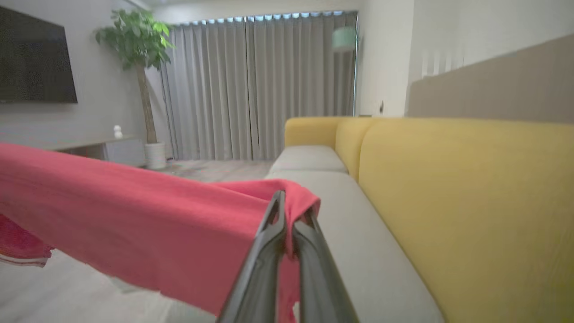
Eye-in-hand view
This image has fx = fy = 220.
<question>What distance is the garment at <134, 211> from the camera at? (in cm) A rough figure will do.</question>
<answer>approx. 15 centimetres</answer>
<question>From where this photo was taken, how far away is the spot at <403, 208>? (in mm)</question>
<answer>approx. 685 millimetres</answer>
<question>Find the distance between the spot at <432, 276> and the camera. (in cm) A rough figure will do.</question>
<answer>approx. 50 centimetres</answer>
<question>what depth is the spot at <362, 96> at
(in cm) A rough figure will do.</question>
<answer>approx. 264 centimetres</answer>
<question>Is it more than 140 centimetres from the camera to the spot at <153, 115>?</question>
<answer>yes</answer>
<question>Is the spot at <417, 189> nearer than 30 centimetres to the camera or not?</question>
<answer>no</answer>
